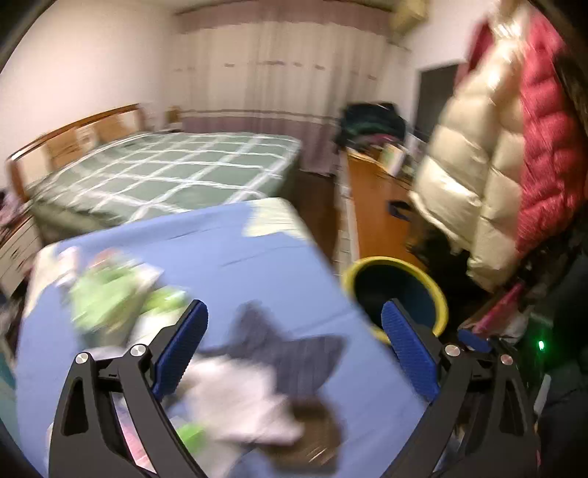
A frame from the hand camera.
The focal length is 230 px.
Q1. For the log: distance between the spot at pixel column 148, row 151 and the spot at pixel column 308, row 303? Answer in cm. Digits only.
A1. 205

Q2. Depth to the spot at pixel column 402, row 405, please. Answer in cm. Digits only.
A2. 20

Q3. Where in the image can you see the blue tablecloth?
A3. column 228, row 250

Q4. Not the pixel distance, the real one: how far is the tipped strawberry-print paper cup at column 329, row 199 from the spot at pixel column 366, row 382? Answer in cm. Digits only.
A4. not in view

